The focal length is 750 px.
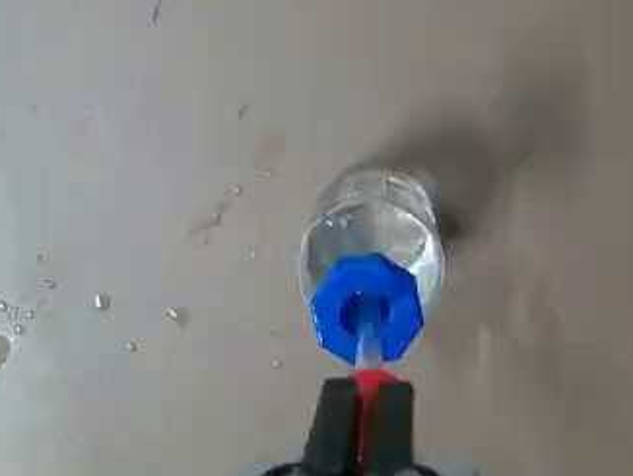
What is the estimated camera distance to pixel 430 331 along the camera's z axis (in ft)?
1.17

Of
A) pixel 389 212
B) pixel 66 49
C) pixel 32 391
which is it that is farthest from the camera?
pixel 32 391

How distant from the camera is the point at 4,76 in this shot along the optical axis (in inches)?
13.13

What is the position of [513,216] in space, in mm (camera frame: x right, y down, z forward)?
(90, -10, 336)

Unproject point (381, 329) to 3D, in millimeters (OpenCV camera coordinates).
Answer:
(21, 28, 237)

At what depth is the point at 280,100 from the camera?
0.33m

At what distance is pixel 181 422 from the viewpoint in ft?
1.24

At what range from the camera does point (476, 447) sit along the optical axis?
37.2 centimetres

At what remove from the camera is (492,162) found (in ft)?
1.08

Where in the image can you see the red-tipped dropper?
[367, 358]

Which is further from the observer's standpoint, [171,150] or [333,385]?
[171,150]

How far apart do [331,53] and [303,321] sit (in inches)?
4.88

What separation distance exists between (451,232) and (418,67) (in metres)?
0.08

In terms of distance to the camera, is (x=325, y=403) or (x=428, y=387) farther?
(x=428, y=387)

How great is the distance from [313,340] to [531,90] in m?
0.15

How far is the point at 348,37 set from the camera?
31.7 cm

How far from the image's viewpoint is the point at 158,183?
34.3cm

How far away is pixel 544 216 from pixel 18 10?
0.24 meters
